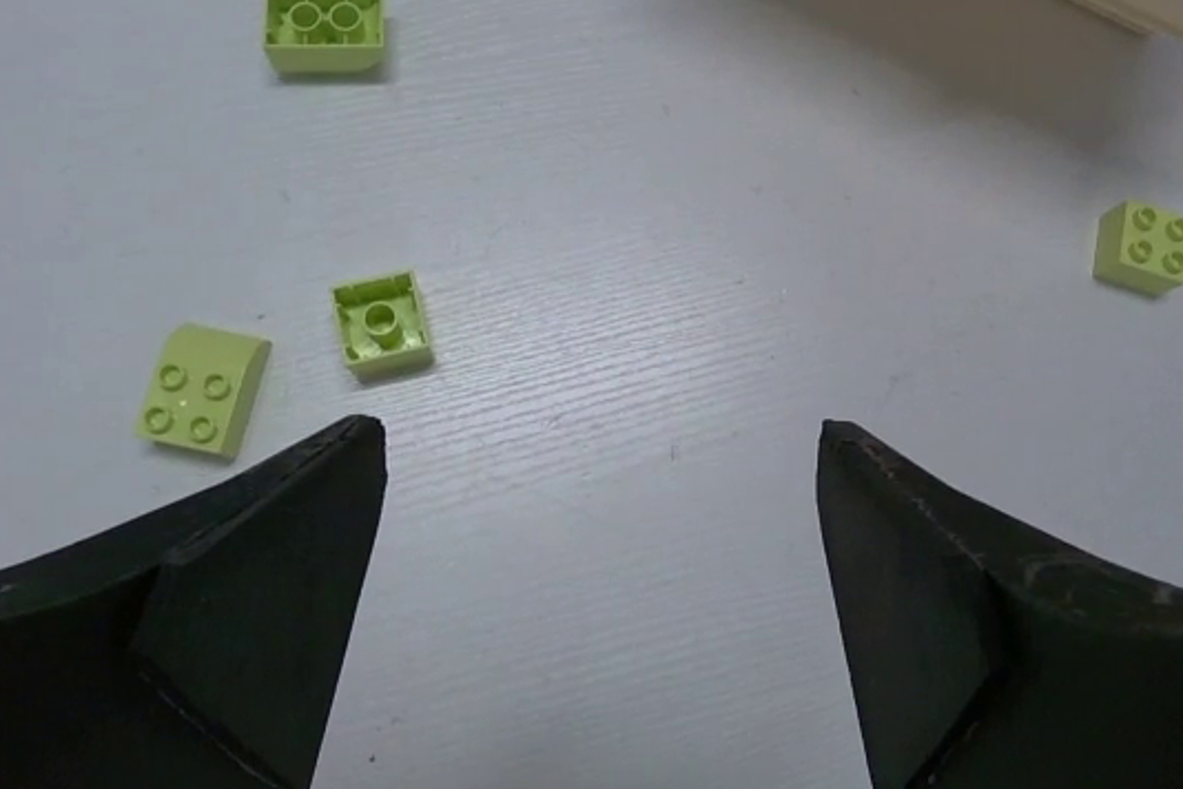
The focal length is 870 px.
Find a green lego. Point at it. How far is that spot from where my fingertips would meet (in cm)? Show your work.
Where the fingertips would meet: at (596, 438), depth ≈ 14.9 cm
Green lego: at (204, 386), depth ≈ 31.4 cm
Forward = object depth - fingertip depth = 31.4 - 14.9 = 16.5 cm
Right of the fingertips ≈ -14.8 cm
Down from the fingertips ≈ 0.0 cm
Distance = √(forward² + right² + down²) = √(16.5² + (-14.8)² + 0.0²) = 22.2 cm
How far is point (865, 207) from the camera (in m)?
0.39
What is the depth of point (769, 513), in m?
0.35
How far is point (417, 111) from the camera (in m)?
0.37
